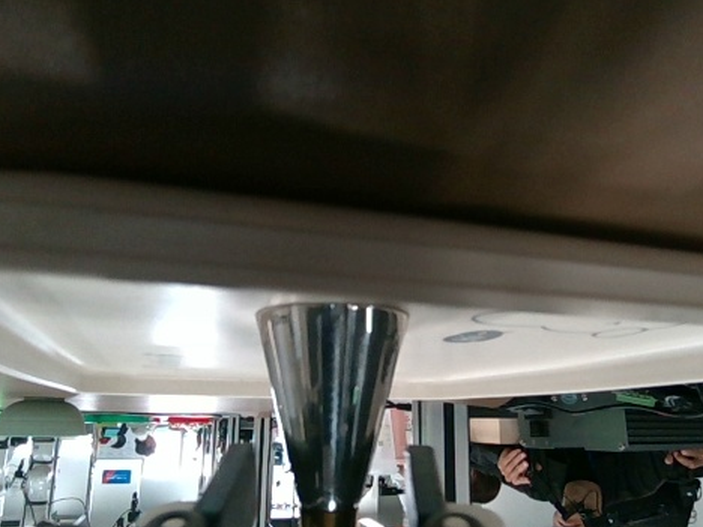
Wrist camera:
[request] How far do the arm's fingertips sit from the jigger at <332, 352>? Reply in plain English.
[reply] Right now, the jigger at <332, 352> is 5.9 centimetres from the gripper tips.
